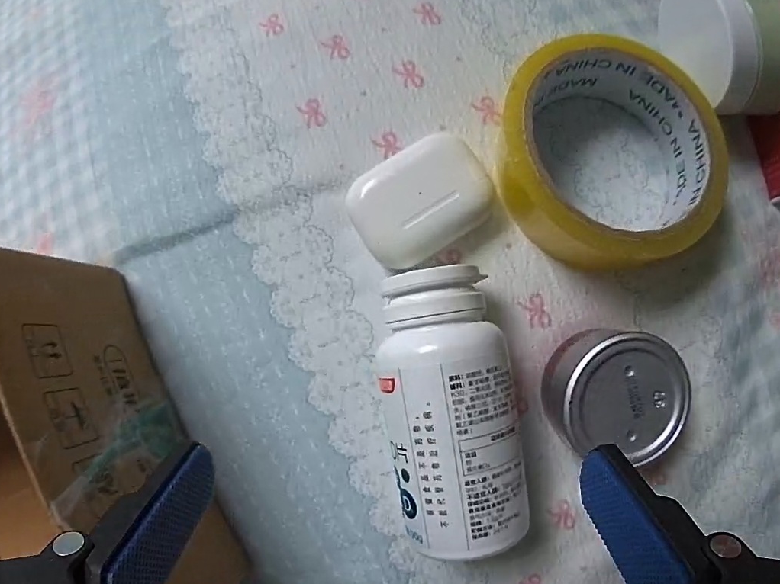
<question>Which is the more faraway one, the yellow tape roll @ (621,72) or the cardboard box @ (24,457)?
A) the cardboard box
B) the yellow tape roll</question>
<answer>B) the yellow tape roll</answer>
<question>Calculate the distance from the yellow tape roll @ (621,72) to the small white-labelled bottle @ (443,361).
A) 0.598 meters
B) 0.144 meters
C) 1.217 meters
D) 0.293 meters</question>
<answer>B) 0.144 meters</answer>
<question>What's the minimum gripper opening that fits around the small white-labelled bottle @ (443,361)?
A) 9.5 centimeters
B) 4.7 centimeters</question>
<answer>B) 4.7 centimeters</answer>
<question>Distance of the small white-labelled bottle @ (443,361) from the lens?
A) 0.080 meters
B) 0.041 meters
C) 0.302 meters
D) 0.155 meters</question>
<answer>D) 0.155 meters</answer>
